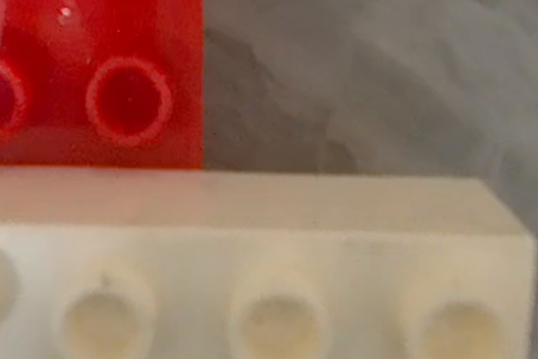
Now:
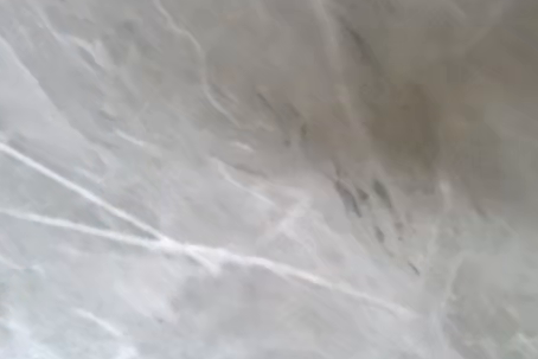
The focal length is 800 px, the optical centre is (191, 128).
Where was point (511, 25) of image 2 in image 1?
out of view
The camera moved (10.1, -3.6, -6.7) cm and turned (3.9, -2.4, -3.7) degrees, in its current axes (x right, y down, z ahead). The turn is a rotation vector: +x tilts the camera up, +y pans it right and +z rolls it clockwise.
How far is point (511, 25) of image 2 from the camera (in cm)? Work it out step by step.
In image 1: out of view, so can't triangulate
Depth ≈ 15.4 cm
